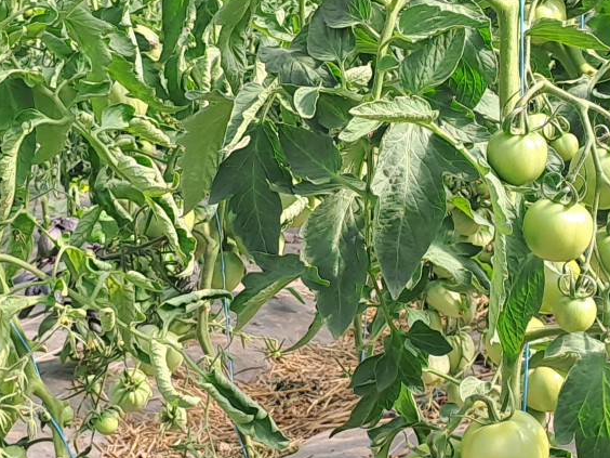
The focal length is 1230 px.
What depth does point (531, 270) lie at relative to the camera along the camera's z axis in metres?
1.06

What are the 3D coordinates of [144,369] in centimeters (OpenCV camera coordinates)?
(-29, 25, 222)

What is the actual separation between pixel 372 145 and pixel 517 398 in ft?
1.00

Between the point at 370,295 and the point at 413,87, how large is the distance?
20.7 inches

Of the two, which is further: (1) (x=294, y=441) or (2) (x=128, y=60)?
(1) (x=294, y=441)

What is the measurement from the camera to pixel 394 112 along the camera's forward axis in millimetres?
1006

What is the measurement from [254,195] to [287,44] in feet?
1.24

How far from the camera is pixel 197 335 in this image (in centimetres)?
207

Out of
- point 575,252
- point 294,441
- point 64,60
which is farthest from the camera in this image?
point 294,441

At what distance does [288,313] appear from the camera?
15.5 ft

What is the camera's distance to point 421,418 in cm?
139

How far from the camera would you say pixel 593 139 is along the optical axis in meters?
1.02

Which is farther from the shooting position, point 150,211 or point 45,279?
point 150,211

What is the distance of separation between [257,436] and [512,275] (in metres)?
0.49

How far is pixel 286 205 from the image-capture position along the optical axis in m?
1.75

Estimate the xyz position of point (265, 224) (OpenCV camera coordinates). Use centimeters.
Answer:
(-4, 0, 126)

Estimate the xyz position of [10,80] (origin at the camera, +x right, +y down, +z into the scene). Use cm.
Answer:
(-37, -19, 156)

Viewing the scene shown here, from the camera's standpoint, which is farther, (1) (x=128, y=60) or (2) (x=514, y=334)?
(1) (x=128, y=60)

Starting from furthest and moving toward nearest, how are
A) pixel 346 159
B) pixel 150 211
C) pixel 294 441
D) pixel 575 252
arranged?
pixel 294 441, pixel 150 211, pixel 346 159, pixel 575 252

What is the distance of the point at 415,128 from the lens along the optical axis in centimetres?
107

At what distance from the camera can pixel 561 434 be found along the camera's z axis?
1.00 meters

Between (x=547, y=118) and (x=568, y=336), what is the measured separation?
212 millimetres

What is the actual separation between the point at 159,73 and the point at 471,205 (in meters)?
0.68
